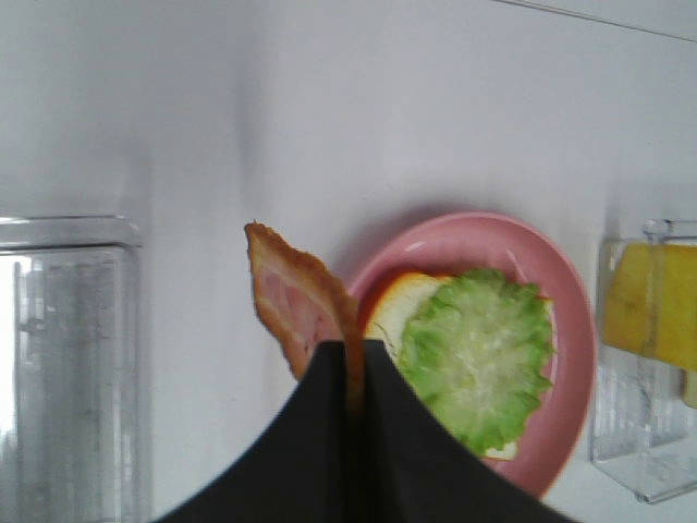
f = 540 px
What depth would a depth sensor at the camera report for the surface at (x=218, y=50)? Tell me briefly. 28 cm from the camera.
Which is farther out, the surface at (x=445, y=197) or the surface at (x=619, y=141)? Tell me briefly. The surface at (x=619, y=141) is the farther one.
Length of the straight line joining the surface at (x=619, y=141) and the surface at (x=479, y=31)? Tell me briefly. I'd say 15 cm.
